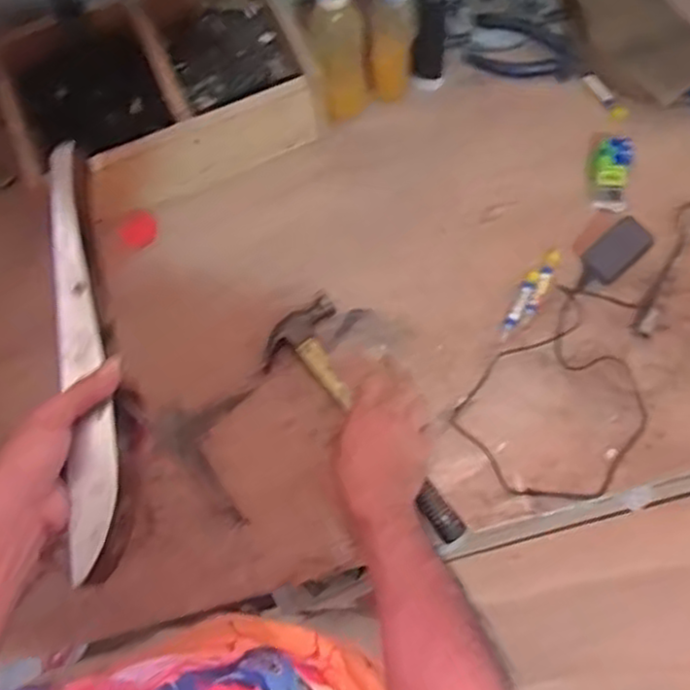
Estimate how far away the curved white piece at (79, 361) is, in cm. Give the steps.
Opposite edges: (70, 140), (93, 565)
Physical size ≈ 34.4 cm
Size in the image = √((93 − 70)² + (565 − 140)²) = 426 px
Focal length ≈ 730 px
Distance = focal length × physical size ÷ size in the image = 730 × 34.4 ÷ 426 = 58.9 cm
